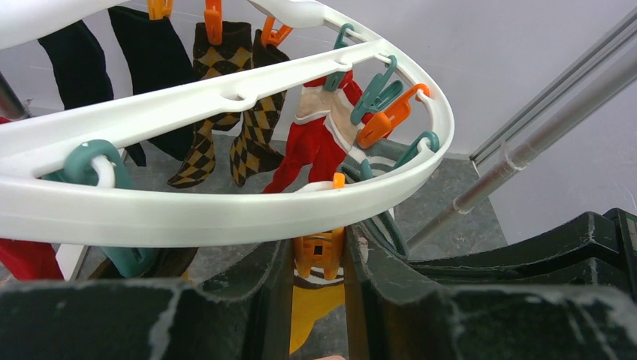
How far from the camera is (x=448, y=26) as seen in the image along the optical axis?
22.13 inches

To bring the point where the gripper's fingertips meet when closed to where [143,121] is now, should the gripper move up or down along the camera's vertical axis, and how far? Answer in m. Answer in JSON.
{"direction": "up", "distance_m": 0.040}

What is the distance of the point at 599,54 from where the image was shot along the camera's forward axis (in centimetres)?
61.7

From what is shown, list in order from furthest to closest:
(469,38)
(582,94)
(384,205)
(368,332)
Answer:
1. (469,38)
2. (582,94)
3. (384,205)
4. (368,332)

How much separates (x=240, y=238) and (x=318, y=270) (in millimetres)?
53

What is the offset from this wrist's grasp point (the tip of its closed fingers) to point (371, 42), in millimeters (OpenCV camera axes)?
(39, -126, 101)

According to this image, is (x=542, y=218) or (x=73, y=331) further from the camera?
(x=542, y=218)

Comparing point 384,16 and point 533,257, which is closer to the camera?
point 533,257

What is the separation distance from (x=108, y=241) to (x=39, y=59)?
63.3cm

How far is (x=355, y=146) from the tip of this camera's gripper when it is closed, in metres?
0.152

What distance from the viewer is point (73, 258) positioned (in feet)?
1.535

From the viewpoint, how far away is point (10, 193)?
83mm

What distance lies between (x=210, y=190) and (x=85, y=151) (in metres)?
0.528

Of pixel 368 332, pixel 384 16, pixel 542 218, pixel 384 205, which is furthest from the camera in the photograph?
pixel 542 218

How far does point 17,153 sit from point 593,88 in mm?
358

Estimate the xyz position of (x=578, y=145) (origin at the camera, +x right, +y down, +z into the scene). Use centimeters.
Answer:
(51.8, -7.2, 65.4)

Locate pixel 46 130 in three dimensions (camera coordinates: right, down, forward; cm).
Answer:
(-8.2, -1.5, 9.5)

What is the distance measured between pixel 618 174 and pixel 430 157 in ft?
2.100

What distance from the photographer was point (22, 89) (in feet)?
1.863

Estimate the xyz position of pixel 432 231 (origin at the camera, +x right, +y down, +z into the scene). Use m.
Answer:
(0.159, 0.073, 0.474)

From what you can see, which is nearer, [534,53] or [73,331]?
[73,331]

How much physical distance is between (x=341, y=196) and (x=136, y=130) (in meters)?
0.076

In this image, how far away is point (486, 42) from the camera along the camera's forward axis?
59.7 cm

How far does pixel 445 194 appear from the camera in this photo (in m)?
0.780

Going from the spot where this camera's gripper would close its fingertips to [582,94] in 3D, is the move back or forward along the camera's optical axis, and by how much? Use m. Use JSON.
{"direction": "forward", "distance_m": 0.121}

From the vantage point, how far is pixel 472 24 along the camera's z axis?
22.19 inches

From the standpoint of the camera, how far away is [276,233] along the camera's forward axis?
0.109m
